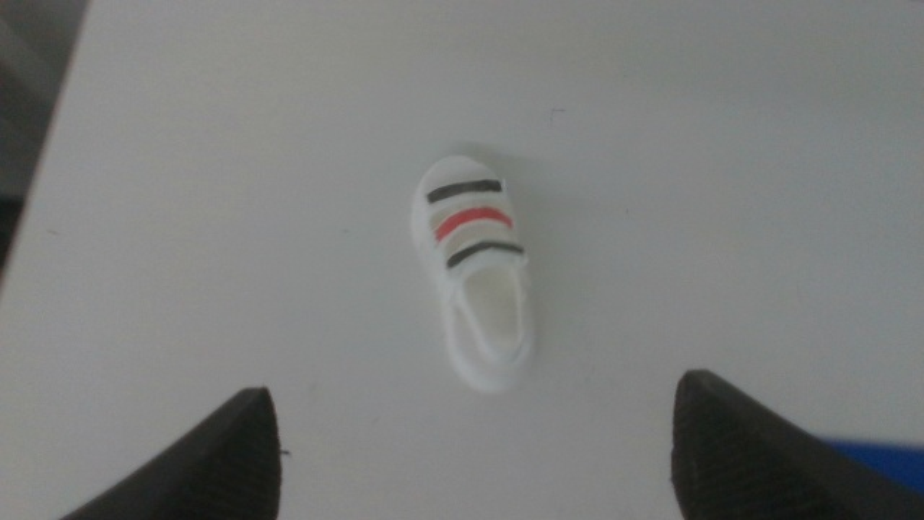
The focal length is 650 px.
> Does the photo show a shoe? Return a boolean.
true
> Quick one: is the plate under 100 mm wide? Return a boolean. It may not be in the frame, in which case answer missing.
missing
